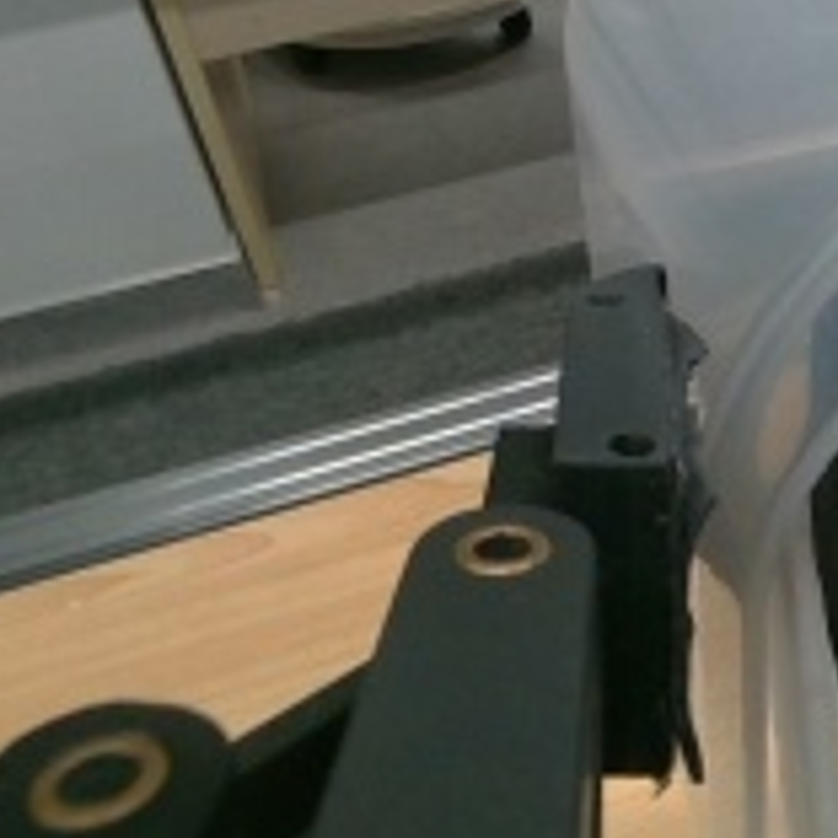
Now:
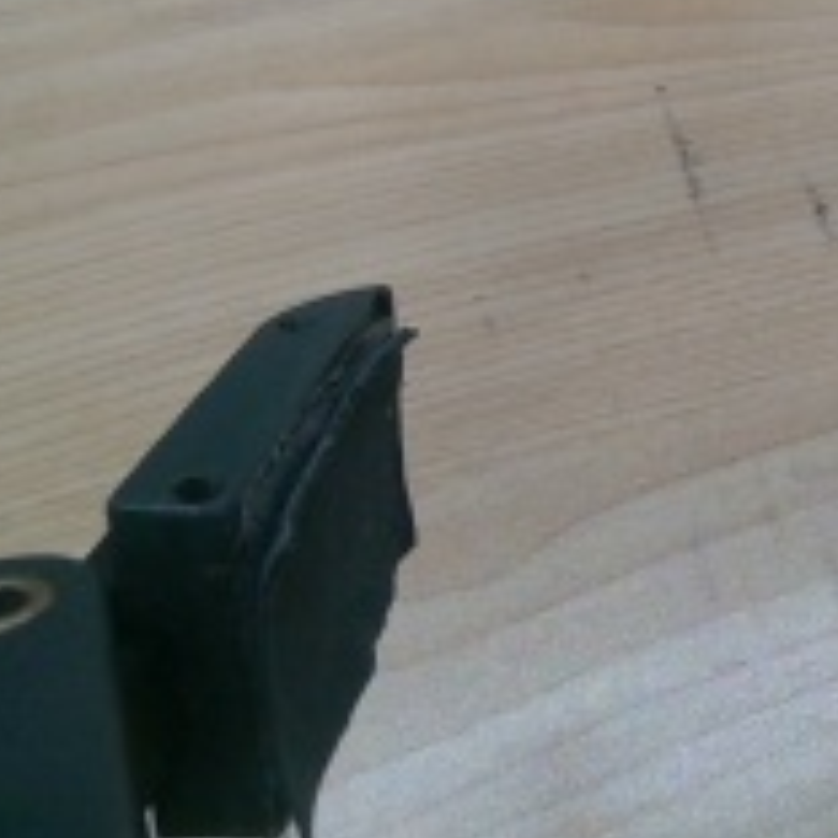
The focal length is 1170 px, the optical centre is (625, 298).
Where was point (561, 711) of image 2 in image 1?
out of view
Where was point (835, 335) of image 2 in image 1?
out of view
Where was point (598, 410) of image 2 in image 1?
out of view
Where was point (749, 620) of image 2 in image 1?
out of view
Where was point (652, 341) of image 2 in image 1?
out of view
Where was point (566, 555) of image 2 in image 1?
out of view
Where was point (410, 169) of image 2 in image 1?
out of view
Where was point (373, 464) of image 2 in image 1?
on the gripper
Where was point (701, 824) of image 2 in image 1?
out of view
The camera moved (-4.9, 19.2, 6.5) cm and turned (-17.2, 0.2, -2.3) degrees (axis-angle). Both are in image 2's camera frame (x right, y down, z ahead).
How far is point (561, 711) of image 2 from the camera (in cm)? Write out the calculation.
In image 1: out of view, so can't triangulate
Depth by eye ≈ 16.9 cm
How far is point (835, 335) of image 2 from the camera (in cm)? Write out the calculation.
In image 1: out of view, so can't triangulate
Depth by eye ≈ 20.1 cm
